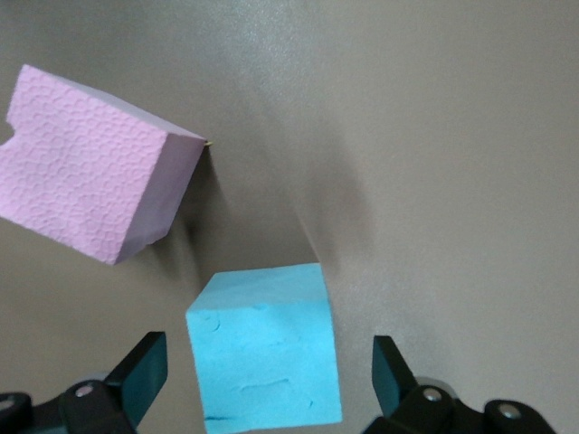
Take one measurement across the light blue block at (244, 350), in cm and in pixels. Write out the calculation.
Actual size ≈ 6.0 cm
Opposite edges: (194, 356), (334, 342)
Apparent size = √((334 − 194)² + (356 − 342)²) = 141 px
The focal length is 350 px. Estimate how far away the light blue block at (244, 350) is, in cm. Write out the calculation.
Distance = focal length × actual size / apparent size = 350 × 6.0 / 141 = 14.9 cm
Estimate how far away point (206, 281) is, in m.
0.206
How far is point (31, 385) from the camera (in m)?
0.218
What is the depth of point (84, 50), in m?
0.189
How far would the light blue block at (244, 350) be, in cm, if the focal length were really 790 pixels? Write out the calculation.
Distance = focal length × actual size / apparent size = 790 × 6.0 / 141 = 33.6 cm
